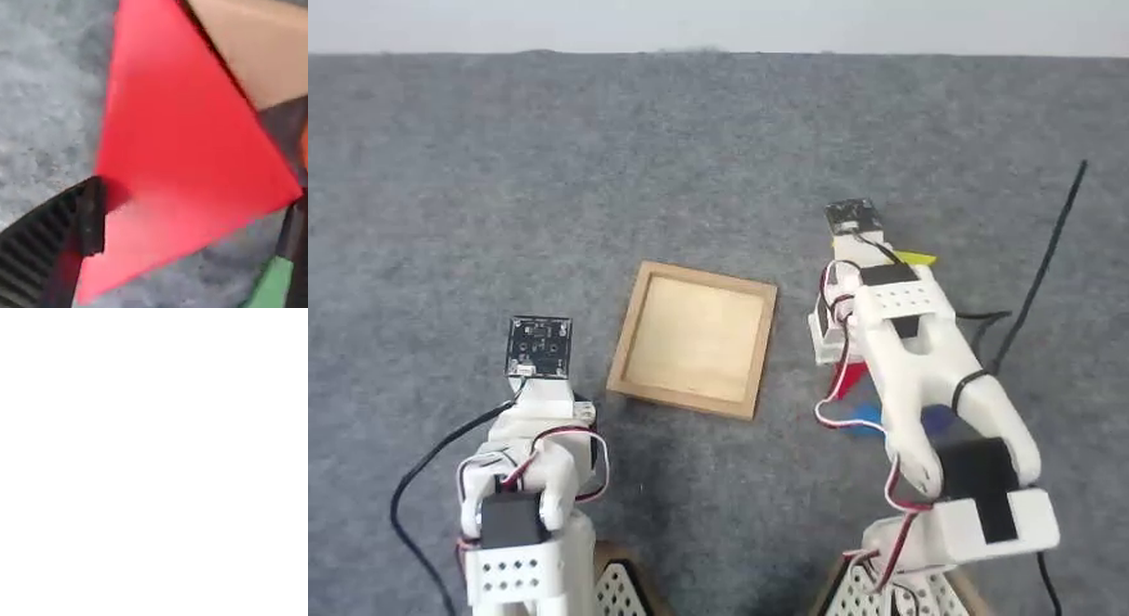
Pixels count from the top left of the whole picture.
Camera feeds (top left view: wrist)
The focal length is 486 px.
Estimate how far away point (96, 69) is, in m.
0.119
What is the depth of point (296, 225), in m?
0.108
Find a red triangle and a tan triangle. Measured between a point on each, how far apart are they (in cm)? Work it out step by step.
Red triangle: at (179, 149), depth ≈ 11.6 cm
Tan triangle: at (282, 45), depth ≈ 10.5 cm
Difference in the image plane ≈ 3.1 cm
Depth difference = 11.6 − 10.5 = 1.1 cm
Distance = √(difference in the image plane² + depth difference²) = √(3.1² + 1.1²) = 3.3 cm
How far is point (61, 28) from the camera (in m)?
0.116
